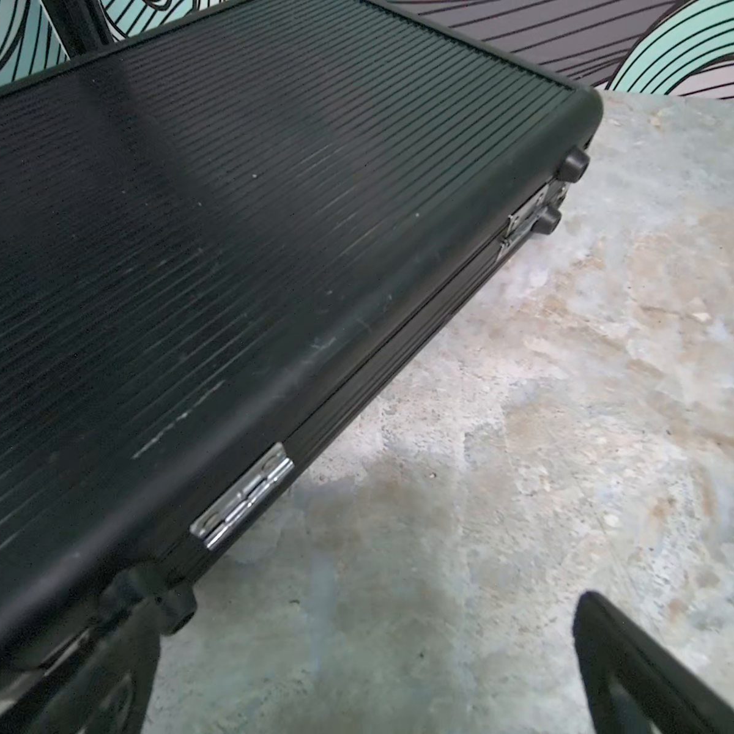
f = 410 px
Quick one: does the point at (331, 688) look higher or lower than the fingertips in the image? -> Lower
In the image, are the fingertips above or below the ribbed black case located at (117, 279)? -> Below
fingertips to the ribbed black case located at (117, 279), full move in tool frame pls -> 83 millimetres to the left, 52 millimetres up and 75 millimetres forward
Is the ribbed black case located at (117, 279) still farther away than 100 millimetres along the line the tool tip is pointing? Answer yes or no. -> No
